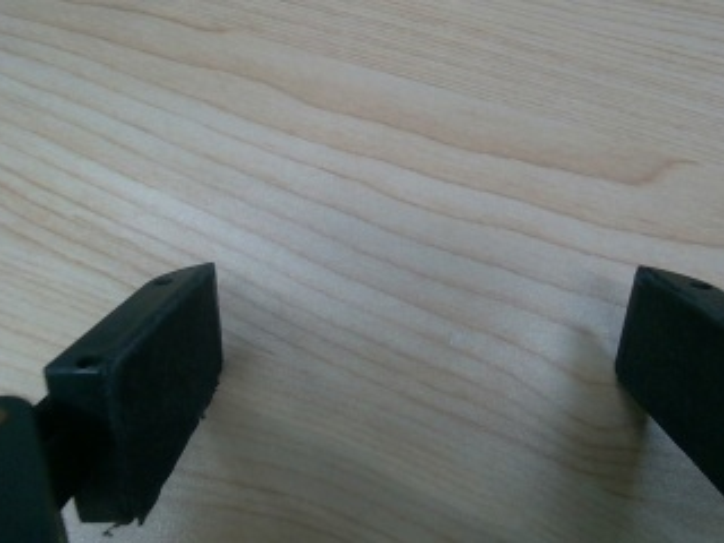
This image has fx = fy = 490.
Query: Tell me how far into the scene pixel [283, 295] sits, measured from the camera.
Result: The depth is 10.9 cm.
Query: Let me know whether pixel [648, 378] is farther from the camera than 3.6 cm. Yes or no?
Result: Yes
Query: Which object has the greater depth, pixel [440, 462] or pixel [75, 193]?
Result: Pixel [75, 193] is the farther one.
Query: please estimate depth for pixel [136, 102]
Result: I'd say 13.8 cm.
Query: Please report the distance between the lens and pixel [12, 259].
Result: Depth: 11.6 cm.
Query: Distance, pixel [75, 193] to pixel [648, 378]?
Result: Estimated: 13.3 cm.
Query: Does the gap between the lens and pixel [378, 510] exceed 17 cm? Yes or no?
Result: No
Query: need distance pixel [440, 462] to pixel [378, 510]
Result: About 1.4 cm apart.
